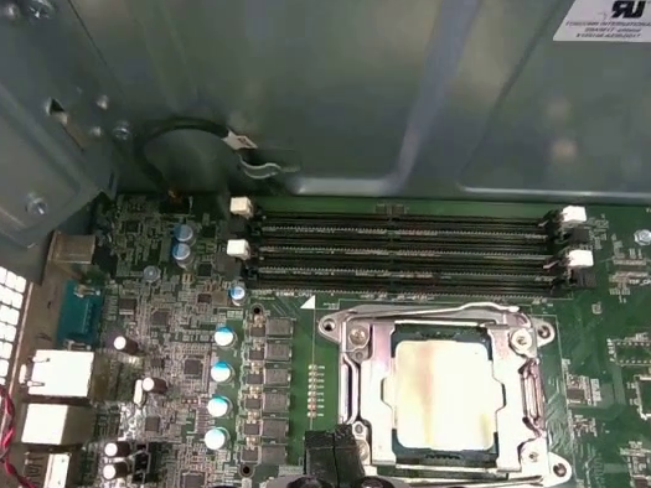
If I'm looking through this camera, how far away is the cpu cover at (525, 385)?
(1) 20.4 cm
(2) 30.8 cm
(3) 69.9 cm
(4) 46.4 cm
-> 1
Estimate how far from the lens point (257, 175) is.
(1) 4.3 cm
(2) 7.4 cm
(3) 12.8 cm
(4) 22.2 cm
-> 4
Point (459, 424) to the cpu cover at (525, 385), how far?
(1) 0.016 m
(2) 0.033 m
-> 2
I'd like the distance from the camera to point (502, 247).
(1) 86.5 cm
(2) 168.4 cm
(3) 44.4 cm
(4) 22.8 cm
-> 4
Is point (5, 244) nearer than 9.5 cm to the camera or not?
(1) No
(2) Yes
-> 1
